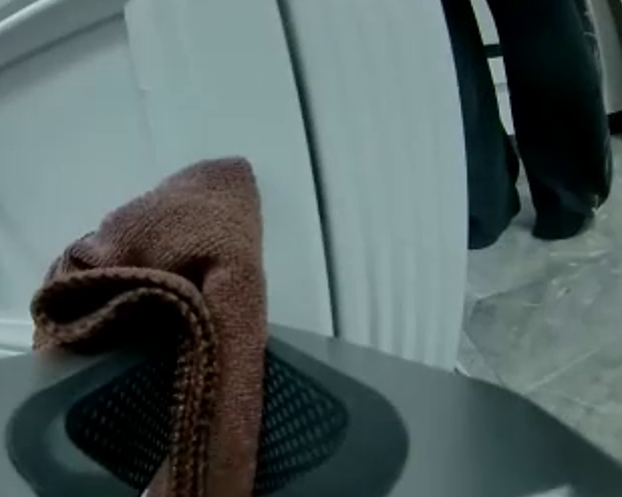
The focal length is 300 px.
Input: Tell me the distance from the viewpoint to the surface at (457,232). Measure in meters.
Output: The surface at (457,232) lies at roughly 0.107 m from the camera.
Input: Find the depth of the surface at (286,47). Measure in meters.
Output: Seen from the camera, the surface at (286,47) lies at a depth of 0.076 m.
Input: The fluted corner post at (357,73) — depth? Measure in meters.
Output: The fluted corner post at (357,73) appears at a camera distance of 0.082 m.
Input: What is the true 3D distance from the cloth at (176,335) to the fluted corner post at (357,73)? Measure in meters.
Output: Taking depth into account, the cloth at (176,335) and the fluted corner post at (357,73) are 0.091 m apart.
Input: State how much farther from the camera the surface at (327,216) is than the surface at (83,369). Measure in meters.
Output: The camera's distance to the surface at (327,216) is greater than its distance to the surface at (83,369) by 0.041 m.
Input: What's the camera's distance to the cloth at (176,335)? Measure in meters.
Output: The cloth at (176,335) lies at roughly 0.078 m from the camera.
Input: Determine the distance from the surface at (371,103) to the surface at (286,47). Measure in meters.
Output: The distance of the surface at (371,103) from the surface at (286,47) is about 0.030 m.
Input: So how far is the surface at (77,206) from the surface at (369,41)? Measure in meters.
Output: The vector from the surface at (77,206) to the surface at (369,41) has a length of 0.118 m.
